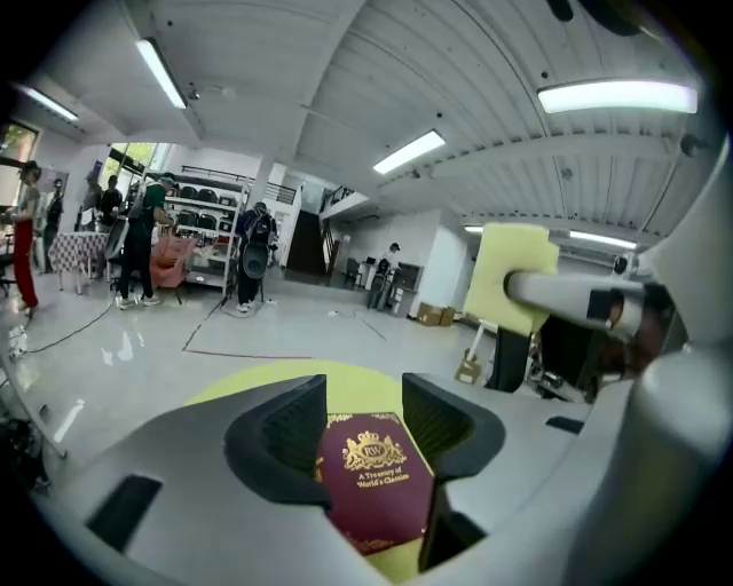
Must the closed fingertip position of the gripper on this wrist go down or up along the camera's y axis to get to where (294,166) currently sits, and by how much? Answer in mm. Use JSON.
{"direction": "up", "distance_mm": 2409}

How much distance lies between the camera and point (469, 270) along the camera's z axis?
14.589 feet

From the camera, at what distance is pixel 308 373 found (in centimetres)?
41.2

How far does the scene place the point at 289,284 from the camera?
3.285m

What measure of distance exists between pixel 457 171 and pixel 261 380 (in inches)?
110.04

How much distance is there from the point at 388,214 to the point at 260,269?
156.32 inches

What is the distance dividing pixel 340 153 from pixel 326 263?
3849 mm

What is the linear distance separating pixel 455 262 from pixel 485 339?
2082mm

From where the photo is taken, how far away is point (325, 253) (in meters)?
6.165

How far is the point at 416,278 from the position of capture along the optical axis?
3.797m

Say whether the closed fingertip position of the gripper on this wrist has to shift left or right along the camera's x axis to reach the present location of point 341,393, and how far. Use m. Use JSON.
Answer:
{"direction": "left", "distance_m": 0.065}

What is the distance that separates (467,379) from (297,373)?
2075mm

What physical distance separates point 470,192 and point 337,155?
2.468 metres

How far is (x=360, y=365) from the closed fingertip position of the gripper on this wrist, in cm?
172.5

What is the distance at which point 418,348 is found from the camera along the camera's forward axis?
8.002 feet

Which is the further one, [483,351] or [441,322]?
[441,322]

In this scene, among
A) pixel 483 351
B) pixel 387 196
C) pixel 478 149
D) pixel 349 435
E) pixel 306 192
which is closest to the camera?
pixel 349 435

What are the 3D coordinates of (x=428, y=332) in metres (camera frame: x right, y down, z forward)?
(1.282, 0.833, 3.290)

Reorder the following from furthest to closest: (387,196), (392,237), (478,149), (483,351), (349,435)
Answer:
(392,237), (387,196), (483,351), (478,149), (349,435)

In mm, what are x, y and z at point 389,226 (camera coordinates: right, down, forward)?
(707, -1876, 4713)

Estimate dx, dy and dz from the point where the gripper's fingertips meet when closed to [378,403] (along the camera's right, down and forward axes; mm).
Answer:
(24, 220, 263)

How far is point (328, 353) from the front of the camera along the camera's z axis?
175.3cm

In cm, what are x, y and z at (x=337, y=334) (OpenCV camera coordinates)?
(-37.1, 57.8, 221.8)

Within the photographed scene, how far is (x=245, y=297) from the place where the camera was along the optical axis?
2084 millimetres

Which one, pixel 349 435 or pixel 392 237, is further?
pixel 392 237

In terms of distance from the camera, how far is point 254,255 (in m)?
1.920

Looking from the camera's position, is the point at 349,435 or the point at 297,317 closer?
the point at 349,435
